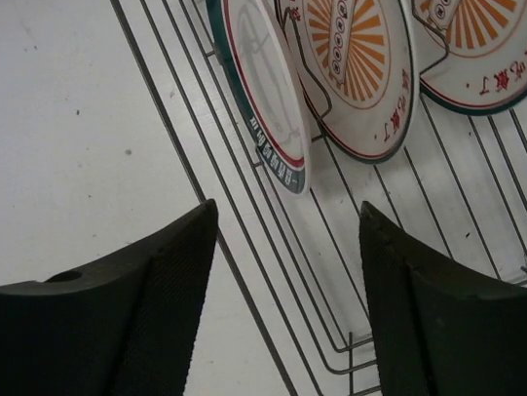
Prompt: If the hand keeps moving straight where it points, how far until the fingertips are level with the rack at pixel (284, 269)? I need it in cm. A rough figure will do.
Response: 8cm

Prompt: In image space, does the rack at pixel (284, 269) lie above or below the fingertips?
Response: below

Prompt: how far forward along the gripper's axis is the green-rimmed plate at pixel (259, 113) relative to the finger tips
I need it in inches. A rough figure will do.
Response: 7in

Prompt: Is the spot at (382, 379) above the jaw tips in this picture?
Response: no

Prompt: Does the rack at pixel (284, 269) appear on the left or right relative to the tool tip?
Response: left

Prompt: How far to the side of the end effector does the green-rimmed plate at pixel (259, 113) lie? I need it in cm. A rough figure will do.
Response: left 3cm

